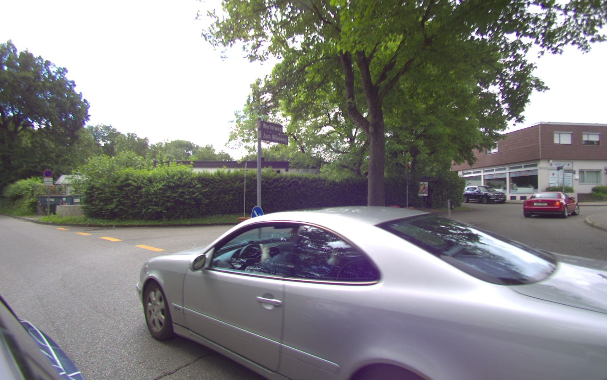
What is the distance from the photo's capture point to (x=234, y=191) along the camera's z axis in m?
17.2

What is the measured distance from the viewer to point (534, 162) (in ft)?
97.8

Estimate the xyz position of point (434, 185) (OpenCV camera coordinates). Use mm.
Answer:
(9958, -234, 23158)

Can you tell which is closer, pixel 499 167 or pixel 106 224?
pixel 106 224

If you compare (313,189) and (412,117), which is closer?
(412,117)

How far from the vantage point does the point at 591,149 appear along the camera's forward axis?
29.2 meters

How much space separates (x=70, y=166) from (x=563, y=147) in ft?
175

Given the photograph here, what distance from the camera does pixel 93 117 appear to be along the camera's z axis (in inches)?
1646

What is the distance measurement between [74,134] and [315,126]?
1418 inches

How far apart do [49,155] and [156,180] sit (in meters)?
28.7

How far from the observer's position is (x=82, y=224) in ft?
52.7

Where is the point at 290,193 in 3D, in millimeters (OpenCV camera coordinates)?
(-475, 268, 18468)

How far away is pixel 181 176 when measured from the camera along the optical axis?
16.2 meters

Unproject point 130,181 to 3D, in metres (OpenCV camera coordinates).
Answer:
(-8.65, -0.38, 16.19)

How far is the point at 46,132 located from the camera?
146 ft

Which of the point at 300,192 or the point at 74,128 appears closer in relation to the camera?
the point at 300,192

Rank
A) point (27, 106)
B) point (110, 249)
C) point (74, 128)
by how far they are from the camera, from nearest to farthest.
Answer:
point (110, 249) → point (27, 106) → point (74, 128)

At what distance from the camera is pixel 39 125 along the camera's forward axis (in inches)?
1580

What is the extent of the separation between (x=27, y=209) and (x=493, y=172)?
43.7 meters

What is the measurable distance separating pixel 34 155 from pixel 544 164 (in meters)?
52.9

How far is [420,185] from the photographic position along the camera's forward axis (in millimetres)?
22115

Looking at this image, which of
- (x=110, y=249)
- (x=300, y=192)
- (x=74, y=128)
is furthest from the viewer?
(x=74, y=128)

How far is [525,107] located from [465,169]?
3290 cm
